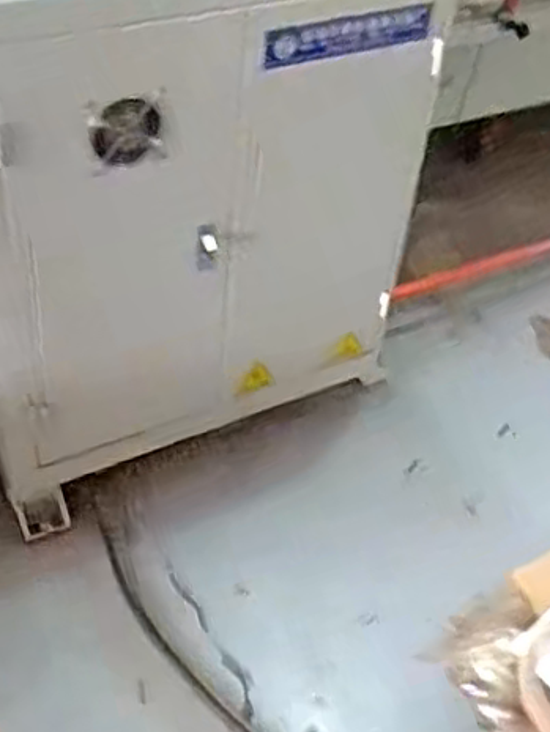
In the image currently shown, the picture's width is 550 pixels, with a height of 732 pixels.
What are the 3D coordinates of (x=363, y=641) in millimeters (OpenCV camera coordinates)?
(148, 465, 1618)

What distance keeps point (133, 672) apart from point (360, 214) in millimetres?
832

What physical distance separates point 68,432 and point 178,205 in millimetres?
451

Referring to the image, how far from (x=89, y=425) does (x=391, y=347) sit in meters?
0.949

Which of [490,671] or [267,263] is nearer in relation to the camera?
[490,671]

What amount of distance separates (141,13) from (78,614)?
97.8 centimetres

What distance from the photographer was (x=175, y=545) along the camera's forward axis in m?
1.719

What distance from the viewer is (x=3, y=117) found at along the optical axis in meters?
1.231

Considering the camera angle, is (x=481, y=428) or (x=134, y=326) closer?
(x=134, y=326)

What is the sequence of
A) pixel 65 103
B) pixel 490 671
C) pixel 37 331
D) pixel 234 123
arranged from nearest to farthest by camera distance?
1. pixel 490 671
2. pixel 65 103
3. pixel 234 123
4. pixel 37 331

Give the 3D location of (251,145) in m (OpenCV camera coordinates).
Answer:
(-0.034, -0.317, 1.374)

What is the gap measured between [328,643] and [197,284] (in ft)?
2.113

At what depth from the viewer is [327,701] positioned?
153.4 cm

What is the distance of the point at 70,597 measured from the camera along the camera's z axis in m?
1.638

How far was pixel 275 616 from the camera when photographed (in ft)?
5.396

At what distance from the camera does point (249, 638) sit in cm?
160.8

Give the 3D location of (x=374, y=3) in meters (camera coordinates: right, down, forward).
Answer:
(0.134, -0.490, 1.293)

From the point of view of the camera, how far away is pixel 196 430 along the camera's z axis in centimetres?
178.0

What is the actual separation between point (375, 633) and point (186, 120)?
904 millimetres

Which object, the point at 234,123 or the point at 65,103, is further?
the point at 234,123

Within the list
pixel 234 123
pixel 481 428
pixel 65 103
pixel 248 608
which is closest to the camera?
pixel 65 103

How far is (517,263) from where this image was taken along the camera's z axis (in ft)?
7.373

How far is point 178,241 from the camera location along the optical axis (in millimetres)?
1421
